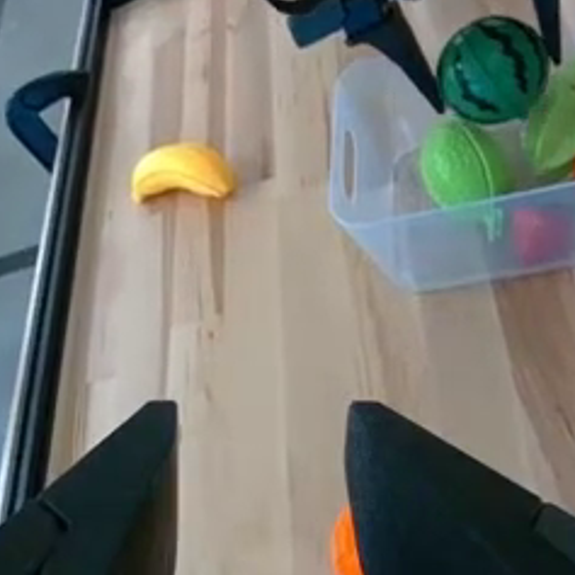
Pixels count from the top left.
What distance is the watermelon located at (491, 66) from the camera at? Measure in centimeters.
About 43.2 centimeters.

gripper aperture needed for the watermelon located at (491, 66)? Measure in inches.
2.3 inches, roughly.

